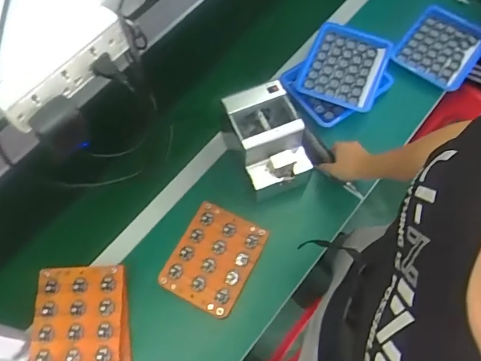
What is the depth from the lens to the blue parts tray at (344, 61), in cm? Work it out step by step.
Edge pixels: (307, 54), (380, 79)
Actual span across the view: about 17.8 cm
Span in the image = sqrt((380 - 307)^2 + (79 - 54)^2) = 77 px
Focal length: about 450 px
Depth = focal length * actual span / span in the image = 450 * 17.8 / 77 = 104.0 cm
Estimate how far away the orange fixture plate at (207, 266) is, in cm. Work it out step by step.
Edge pixels: (236, 214), (189, 303)
Actual span across the view: about 19.5 cm
Span in the image = sqrt((236 - 189)^2 + (303 - 214)^2) = 101 px
Depth = focal length * actual span / span in the image = 450 * 19.5 / 101 = 86.9 cm
